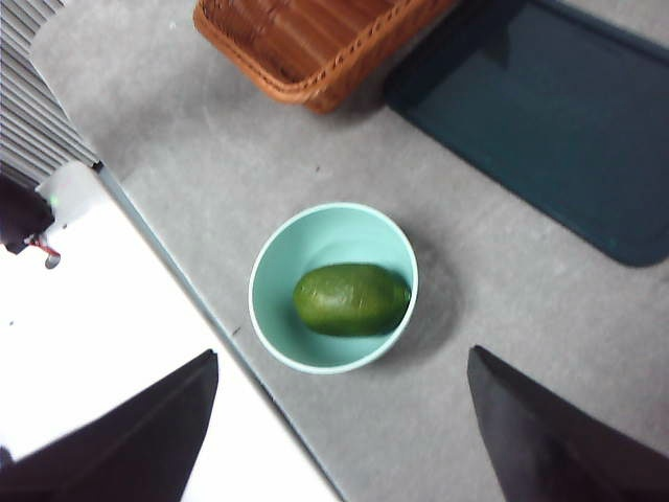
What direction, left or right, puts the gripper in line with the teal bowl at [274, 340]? left
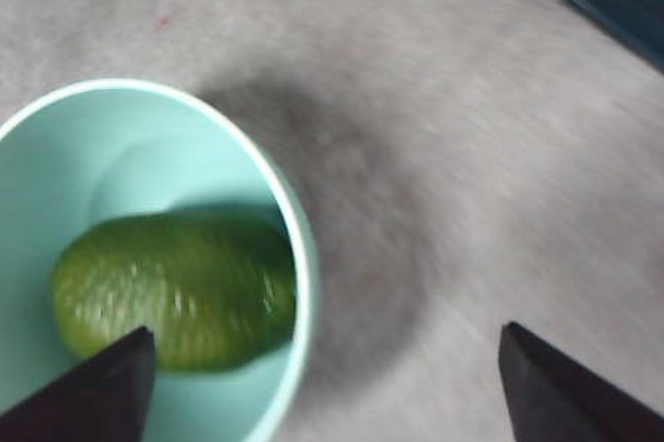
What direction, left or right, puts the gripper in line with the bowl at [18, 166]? left
